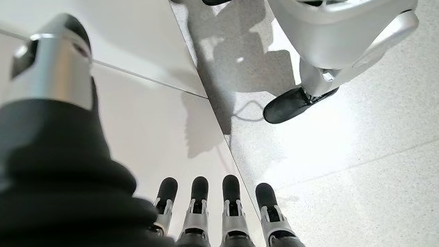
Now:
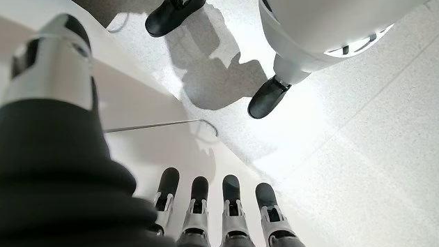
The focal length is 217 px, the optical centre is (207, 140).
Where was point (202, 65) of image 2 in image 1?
[237, 47]
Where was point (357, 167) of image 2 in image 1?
[349, 214]
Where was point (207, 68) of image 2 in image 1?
[241, 51]
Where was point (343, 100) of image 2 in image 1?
[367, 140]
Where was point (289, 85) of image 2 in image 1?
[313, 98]
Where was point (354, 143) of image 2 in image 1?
[357, 188]
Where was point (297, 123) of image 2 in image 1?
[307, 144]
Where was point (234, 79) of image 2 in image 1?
[263, 73]
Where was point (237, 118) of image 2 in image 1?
[250, 114]
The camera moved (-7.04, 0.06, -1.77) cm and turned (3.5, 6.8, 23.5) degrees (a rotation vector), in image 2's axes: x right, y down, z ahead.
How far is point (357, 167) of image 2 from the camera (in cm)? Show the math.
Same point in image 1: (349, 214)
Lens distortion: too large to triangulate
Depth by eye ≈ 61.2 cm
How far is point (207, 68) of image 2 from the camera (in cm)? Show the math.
Same point in image 1: (241, 51)
Lens distortion: small
With the camera's turn undone = (241, 51) rotated by (-3.5, -6.8, -23.5) degrees = (181, 65)
Disparity in x = 181 - 207 = -26 px
Pixels from centre = 181 - 207 = -26 px
Depth = (focal length × move right - pixels from centre × move ahead) / disparity = (217 × (-7.04) - (-26) × (-1.77)) / (-26) = (-1527.68 - 46.02) / (-26) = -1573.7 / (-26) = 60.5 cm
